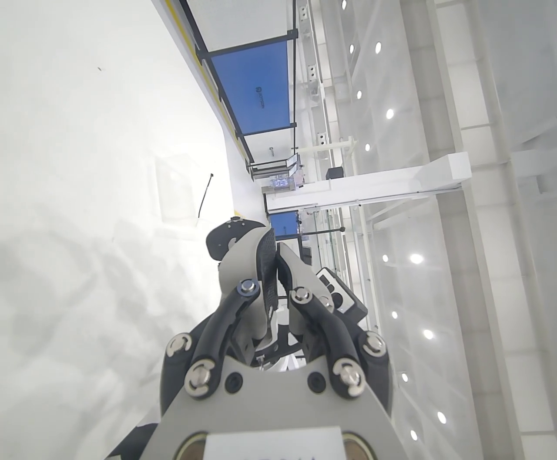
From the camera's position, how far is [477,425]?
2.686 metres

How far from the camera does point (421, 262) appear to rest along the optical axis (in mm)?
3529

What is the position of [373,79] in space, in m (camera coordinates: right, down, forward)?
(1.942, -3.271, 3.862)

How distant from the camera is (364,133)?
14.165 feet

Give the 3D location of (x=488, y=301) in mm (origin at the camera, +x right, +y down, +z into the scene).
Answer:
(2837, 770, 2527)

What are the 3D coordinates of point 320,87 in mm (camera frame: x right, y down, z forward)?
(998, -3442, 4298)

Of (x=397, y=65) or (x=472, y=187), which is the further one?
(x=397, y=65)

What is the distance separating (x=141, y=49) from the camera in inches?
10.44

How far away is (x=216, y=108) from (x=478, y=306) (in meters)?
4.391

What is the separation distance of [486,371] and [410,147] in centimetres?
361.0

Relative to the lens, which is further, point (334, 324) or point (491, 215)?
point (491, 215)

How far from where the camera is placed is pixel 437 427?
3330mm

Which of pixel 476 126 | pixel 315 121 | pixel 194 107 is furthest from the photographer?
pixel 315 121

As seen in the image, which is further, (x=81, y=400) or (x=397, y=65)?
(x=397, y=65)

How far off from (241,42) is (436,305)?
4.491 meters

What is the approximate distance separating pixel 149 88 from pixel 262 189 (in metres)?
4.212

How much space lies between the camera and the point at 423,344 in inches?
141.61

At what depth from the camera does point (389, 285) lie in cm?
434.9

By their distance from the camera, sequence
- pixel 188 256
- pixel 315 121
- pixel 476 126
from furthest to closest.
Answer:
1. pixel 315 121
2. pixel 476 126
3. pixel 188 256

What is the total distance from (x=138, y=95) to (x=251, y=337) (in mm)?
334

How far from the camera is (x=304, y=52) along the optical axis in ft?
13.139

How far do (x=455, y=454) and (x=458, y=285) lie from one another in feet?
9.363

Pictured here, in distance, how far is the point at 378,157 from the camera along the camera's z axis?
4.056m
